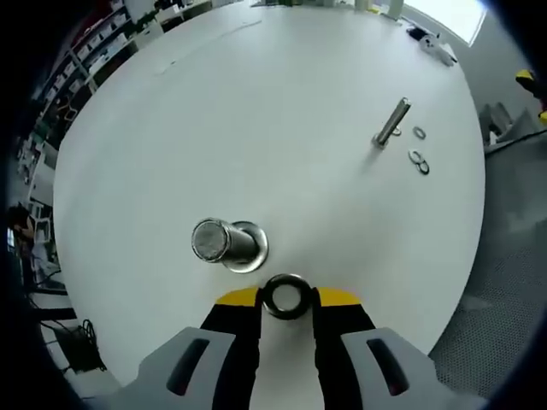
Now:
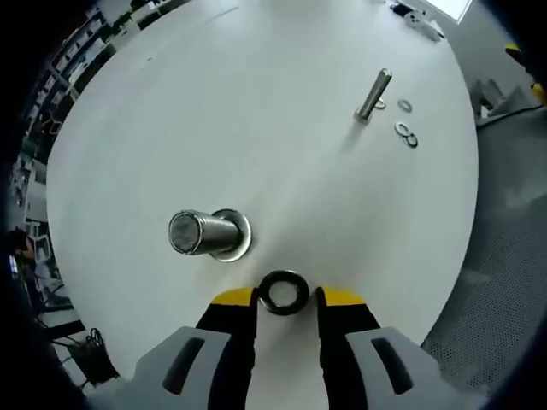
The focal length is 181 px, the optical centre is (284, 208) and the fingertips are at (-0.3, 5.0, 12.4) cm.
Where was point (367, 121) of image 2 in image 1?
[384, 147]
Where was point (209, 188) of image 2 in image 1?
[225, 198]
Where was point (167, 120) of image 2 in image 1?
[186, 124]
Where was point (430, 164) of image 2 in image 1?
[439, 190]
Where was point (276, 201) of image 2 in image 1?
[293, 217]
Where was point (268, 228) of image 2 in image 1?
[283, 243]
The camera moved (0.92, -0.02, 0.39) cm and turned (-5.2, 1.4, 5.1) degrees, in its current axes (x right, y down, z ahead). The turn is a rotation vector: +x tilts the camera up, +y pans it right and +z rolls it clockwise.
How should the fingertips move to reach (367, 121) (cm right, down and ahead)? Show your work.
Match in image 1: (384, 147)
Lens distortion: too large to triangulate
Depth ~ 14.5 cm
Right of the camera ~ 7.9 cm
Down from the camera ~ -8.2 cm
From the fingertips = (right, down, depth) - fingertips = (7.9, -8.2, 14.5) - (-0.3, 5.0, 12.4) = (8.2, -13.2, 2.1) cm
Between the fingers? no
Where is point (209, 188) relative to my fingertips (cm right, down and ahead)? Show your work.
Match in image 1: (225, 198)
Lens distortion: too large to triangulate
Depth ~ 13.6 cm
Right of the camera ~ -6.0 cm
Down from the camera ~ -1.6 cm
From the fingertips = (right, down, depth) - fingertips = (-6.0, -1.6, 13.6) - (-0.3, 5.0, 12.4) = (-5.7, -6.6, 1.2) cm
Between the fingers? no
